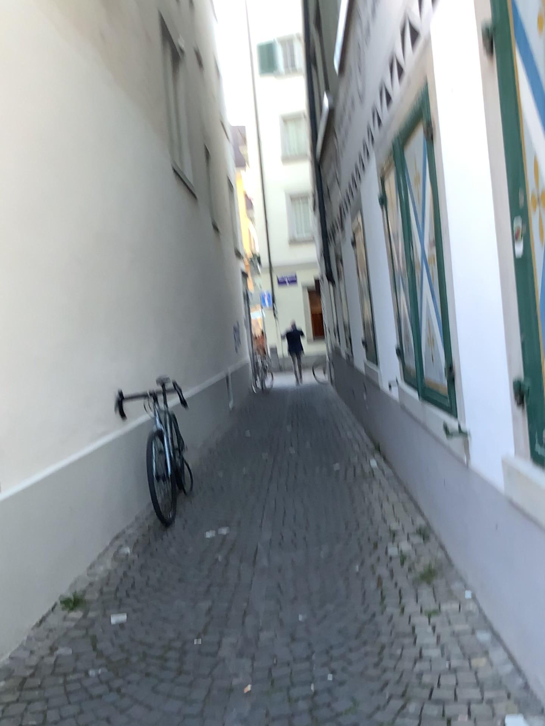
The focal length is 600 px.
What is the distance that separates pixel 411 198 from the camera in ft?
10.4

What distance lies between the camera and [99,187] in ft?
14.7

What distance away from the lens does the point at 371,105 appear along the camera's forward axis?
4.02m

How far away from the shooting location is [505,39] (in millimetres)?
1688

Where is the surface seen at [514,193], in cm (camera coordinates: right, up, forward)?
(72, 48, 180)

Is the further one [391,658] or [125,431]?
[125,431]

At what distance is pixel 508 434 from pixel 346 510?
2360 millimetres

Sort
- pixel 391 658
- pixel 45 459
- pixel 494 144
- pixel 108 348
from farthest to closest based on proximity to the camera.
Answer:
pixel 108 348 → pixel 45 459 → pixel 391 658 → pixel 494 144

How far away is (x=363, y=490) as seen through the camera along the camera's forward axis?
469 cm

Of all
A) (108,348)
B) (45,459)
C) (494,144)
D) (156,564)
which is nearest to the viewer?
(494,144)

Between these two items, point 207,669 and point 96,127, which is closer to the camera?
point 207,669

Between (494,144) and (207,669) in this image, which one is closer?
(494,144)

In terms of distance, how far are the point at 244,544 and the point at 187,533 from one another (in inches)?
19.5

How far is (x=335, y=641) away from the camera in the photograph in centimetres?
255

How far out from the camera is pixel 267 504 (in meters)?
4.61

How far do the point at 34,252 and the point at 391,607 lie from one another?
8.41 feet

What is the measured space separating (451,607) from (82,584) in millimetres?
1959

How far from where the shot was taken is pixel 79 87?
167 inches

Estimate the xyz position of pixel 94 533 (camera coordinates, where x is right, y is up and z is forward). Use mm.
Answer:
(-1109, -1113, 3770)

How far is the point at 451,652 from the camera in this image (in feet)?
7.60

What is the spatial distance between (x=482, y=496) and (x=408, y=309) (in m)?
1.47

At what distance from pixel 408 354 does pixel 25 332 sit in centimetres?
218

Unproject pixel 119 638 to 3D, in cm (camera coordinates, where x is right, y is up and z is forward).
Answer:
(-69, -128, 272)
